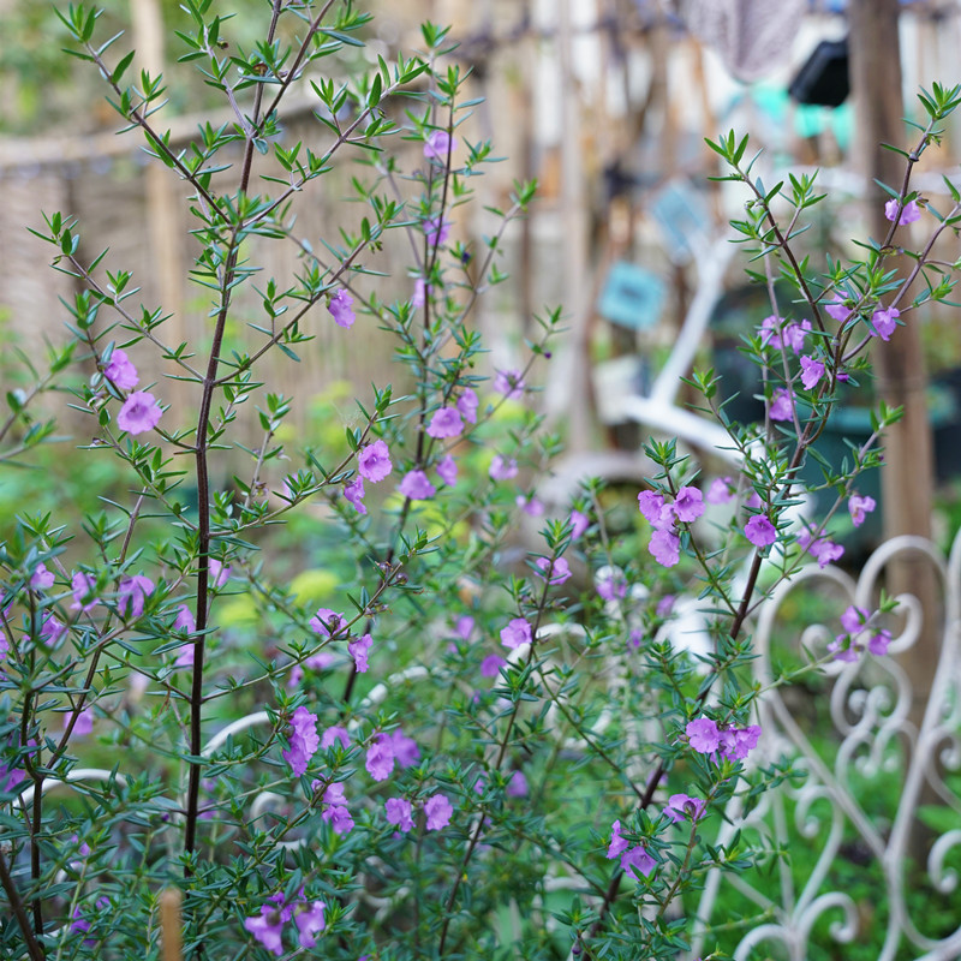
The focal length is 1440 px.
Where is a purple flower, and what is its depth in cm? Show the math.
Location: (302, 740)
Edge pixels: (297, 776), (305, 708)
Size in the image = sqrt((305 - 297)^2 + (776 - 708)^2) = 68 px
Physical size ≈ 3.1 cm
Distance from the camera = focal length * physical size / size in the image = 1440 * 3.1 / 68 = 65.6 cm
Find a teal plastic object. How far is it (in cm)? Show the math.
Location: (632, 297)
Edge pixels: (610, 268), (654, 326)
Size in the image = sqrt((654 - 610)^2 + (326 - 268)^2) = 73 px
Physical size ≈ 10.0 cm
Distance from the camera = focal length * physical size / size in the image = 1440 * 10.0 / 73 = 197.3 cm
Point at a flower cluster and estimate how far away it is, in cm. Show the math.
Location: (669, 520)
Edge pixels: (658, 562), (679, 488)
Size in the image = sqrt((679 - 658)^2 + (562 - 488)^2) = 77 px
Physical size ≈ 3.4 cm
Distance from the camera = focal length * physical size / size in the image = 1440 * 3.4 / 77 = 63.6 cm
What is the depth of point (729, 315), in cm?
189.4
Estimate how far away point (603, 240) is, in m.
2.08
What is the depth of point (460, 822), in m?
0.70
